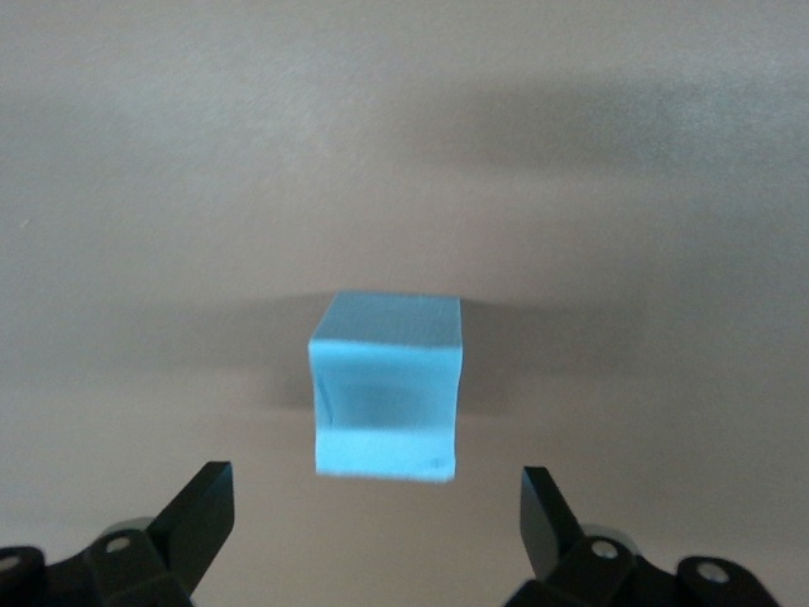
The gap between the jaw tips and the blue block is about four centimetres.
